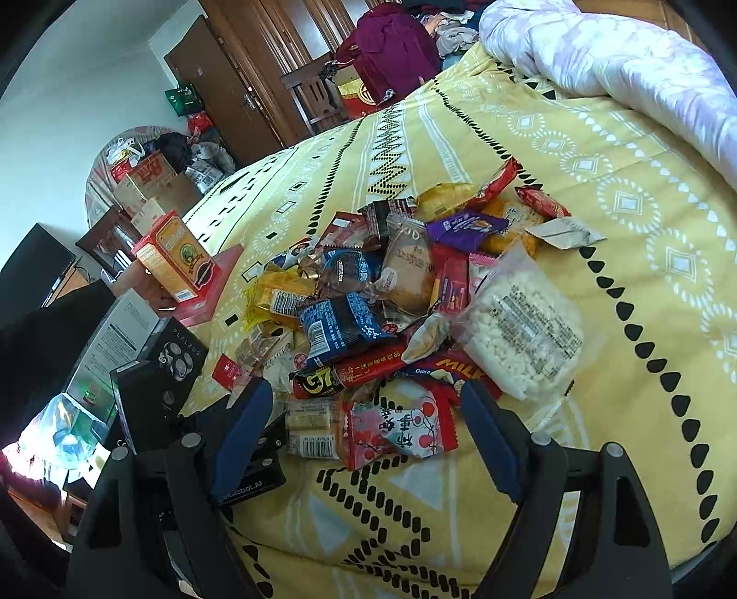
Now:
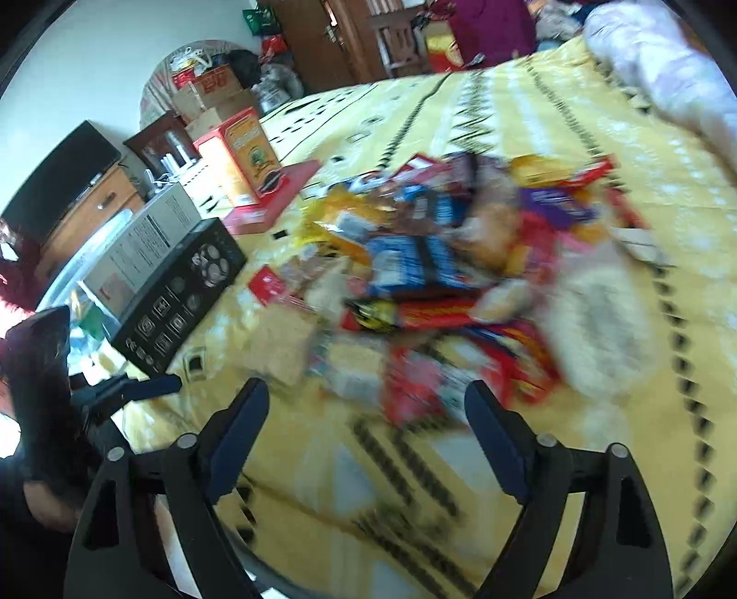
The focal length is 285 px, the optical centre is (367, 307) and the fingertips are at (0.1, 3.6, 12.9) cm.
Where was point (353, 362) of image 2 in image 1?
[309, 425]
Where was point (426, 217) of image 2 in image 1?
[344, 280]
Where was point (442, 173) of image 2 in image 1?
[358, 229]
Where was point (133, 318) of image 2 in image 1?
[118, 419]
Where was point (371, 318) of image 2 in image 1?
[315, 384]
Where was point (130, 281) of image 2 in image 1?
[108, 386]
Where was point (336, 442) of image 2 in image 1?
[310, 495]
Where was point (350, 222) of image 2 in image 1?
[284, 299]
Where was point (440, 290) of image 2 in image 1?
[367, 344]
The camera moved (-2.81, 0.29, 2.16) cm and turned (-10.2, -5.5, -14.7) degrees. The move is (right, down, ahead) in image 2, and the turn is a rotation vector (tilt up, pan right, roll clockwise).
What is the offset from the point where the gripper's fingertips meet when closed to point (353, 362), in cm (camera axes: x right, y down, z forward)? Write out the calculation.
Match in image 1: (309, 425)
Lens distortion: too large to triangulate
Estimated depth ~ 16.2 cm
Right of the camera = (x - centre x) * depth / focal length = (353 - 367) * 16.2 / 285 = -0.8 cm
Down from the camera = (y - centre y) * depth / focal length = (362 - 307) * 16.2 / 285 = 3.1 cm
Offset = (right, down, depth) - fingertips = (-0.8, 3.1, 16.2) - (0.1, 3.6, 12.9) = (-0.9, -0.5, 3.3) cm
Between the fingers? no
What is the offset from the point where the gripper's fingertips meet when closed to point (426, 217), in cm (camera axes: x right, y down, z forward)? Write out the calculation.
Match in image 1: (344, 280)
Lens distortion: too large to triangulate
Estimated depth ~ 21.7 cm
Right of the camera ~ 4.7 cm
Down from the camera ~ -7.2 cm
Offset = (right, down, depth) - fingertips = (4.7, -7.2, 21.7) - (0.1, 3.6, 12.9) = (4.6, -10.8, 8.8) cm
Between the fingers? no
